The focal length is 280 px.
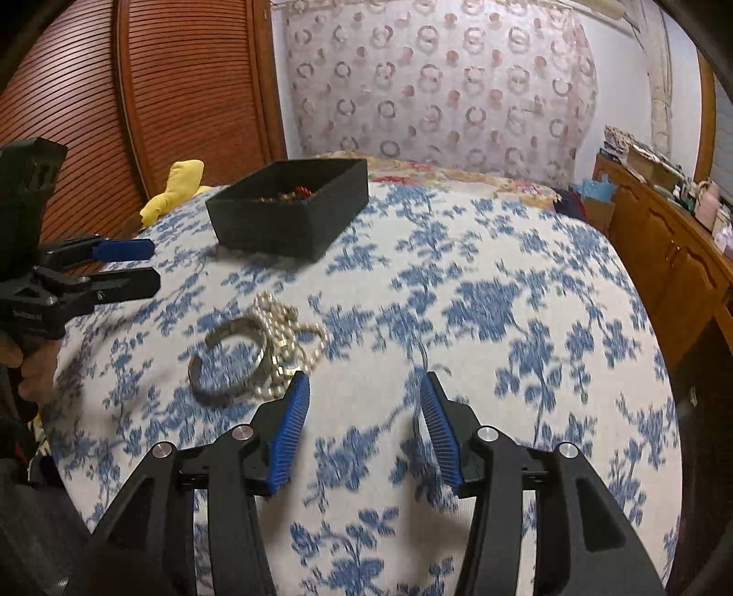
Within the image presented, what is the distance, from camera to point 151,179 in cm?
68.4

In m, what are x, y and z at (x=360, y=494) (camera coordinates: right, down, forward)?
(-0.002, 0.085, 0.110)

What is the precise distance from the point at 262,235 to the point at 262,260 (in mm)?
23

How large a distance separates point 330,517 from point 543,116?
2.233 meters

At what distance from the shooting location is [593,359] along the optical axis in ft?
0.478

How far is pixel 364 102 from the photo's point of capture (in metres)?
1.697

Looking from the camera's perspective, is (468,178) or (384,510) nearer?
(384,510)

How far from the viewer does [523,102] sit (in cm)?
130.8

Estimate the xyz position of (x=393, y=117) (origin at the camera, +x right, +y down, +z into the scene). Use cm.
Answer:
(21.1, -141.2, 172.4)

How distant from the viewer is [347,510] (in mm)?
104

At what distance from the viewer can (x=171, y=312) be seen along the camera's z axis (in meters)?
0.208

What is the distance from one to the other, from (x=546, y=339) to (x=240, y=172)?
135.7cm

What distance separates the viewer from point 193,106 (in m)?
0.722

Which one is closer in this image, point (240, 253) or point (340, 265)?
point (340, 265)

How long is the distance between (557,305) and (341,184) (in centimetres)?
21.3

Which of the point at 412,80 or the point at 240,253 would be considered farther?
the point at 412,80

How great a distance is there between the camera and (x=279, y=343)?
6.59 inches

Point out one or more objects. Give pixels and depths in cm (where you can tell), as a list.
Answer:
- pearl necklace (284,330)
- yellow plush toy (179,183): 58.0 cm
- metal bangle (225,362)
- black open box (293,224): 21.9 cm
